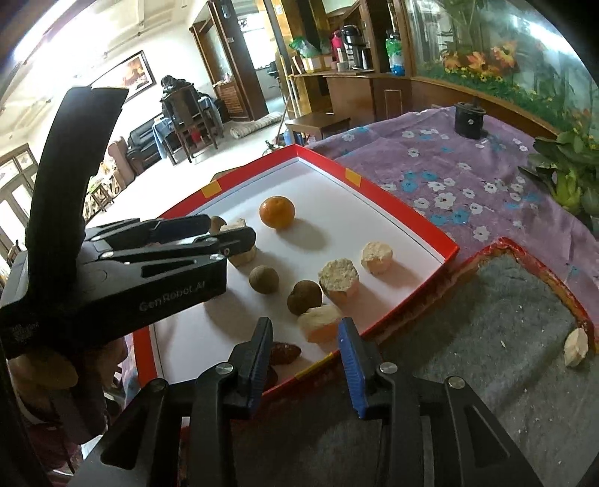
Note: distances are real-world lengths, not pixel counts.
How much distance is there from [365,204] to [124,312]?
0.735ft

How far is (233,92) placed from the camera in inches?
113.69

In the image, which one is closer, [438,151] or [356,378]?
[356,378]

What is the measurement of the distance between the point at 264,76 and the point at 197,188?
9.884ft

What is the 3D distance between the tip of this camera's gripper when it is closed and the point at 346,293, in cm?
3.8

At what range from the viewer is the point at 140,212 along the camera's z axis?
82.03 inches

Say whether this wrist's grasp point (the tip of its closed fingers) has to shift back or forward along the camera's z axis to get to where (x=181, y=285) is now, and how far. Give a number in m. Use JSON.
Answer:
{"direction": "back", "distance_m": 0.044}

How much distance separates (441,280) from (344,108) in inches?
64.18

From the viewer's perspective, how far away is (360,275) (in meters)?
0.178

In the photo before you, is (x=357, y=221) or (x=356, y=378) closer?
(x=356, y=378)

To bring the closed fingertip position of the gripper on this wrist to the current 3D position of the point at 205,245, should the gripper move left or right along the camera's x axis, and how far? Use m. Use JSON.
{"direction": "left", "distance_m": 0.053}

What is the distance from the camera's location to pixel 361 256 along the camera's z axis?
17.4 cm

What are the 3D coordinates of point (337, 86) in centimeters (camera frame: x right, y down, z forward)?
(24.1, -122.5, 121.0)

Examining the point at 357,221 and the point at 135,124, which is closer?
the point at 357,221

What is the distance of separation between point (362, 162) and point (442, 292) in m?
0.216

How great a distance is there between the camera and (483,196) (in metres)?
0.206

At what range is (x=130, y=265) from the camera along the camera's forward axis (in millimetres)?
79

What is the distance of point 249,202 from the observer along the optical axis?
0.889 feet

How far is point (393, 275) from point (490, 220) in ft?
0.464

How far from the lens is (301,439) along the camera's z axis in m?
0.112

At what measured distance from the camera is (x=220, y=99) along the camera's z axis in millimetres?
3286

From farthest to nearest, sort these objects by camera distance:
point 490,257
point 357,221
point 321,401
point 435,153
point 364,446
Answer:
1. point 435,153
2. point 357,221
3. point 490,257
4. point 321,401
5. point 364,446

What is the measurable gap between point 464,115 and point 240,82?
354.8cm

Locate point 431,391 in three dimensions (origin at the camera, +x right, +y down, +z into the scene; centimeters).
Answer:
(4.6, 4.4, 6.4)

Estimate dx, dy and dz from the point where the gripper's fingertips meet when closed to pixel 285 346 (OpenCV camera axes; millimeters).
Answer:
(-12, 16, 16)

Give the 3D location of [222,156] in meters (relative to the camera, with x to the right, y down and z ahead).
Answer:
(-0.931, -1.284, 2.373)

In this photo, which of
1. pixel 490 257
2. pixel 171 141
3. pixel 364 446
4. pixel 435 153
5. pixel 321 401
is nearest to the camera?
pixel 364 446
